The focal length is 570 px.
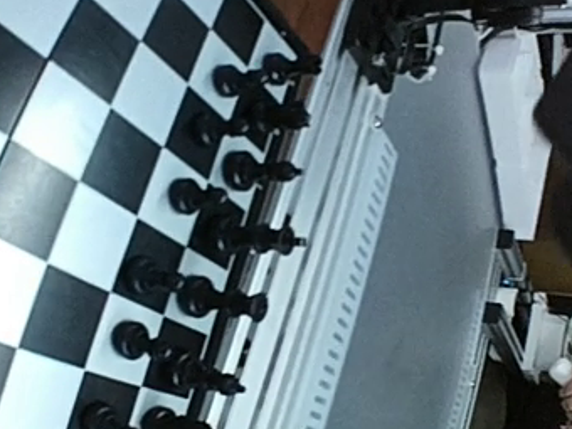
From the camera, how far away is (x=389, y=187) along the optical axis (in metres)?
0.45

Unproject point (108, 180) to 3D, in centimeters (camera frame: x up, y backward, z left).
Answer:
(1.3, -20.6, 6.7)

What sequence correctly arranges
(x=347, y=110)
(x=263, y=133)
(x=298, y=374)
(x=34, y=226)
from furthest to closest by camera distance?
1. (x=347, y=110)
2. (x=298, y=374)
3. (x=263, y=133)
4. (x=34, y=226)

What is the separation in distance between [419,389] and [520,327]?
0.46 meters

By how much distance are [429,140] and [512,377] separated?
2.039ft

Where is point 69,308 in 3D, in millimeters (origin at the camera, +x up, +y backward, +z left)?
(-34, -192, 78)

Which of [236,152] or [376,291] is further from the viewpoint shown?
[376,291]

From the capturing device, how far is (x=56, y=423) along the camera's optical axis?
0.19 meters

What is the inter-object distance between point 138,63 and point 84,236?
0.07 m

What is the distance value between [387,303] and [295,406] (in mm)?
144

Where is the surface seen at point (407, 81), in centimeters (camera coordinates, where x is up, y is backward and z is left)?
(11.6, -47.8, -10.6)

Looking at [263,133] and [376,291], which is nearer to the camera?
[263,133]

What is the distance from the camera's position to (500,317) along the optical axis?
730 mm

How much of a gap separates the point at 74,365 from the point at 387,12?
13.72 inches

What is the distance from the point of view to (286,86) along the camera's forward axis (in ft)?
0.99

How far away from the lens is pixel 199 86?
0.806 ft

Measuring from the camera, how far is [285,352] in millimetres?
342

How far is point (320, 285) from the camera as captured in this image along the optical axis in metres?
0.37

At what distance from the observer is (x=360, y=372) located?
424mm

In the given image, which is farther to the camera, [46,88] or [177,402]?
[177,402]

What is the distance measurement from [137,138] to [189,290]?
69mm

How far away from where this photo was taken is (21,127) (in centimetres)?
17.3

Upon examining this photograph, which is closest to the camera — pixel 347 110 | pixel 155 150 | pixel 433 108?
pixel 155 150
